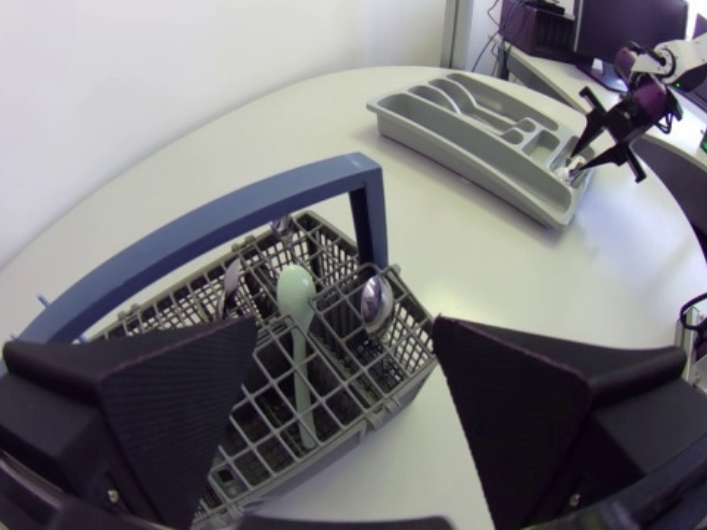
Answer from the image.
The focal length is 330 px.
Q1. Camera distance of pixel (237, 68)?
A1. 588 mm.

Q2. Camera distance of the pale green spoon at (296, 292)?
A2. 187 mm.

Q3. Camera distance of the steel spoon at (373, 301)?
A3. 170 mm.

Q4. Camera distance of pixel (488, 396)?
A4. 72 mm.

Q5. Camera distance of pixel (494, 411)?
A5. 69 mm.

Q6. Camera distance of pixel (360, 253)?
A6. 205 mm.

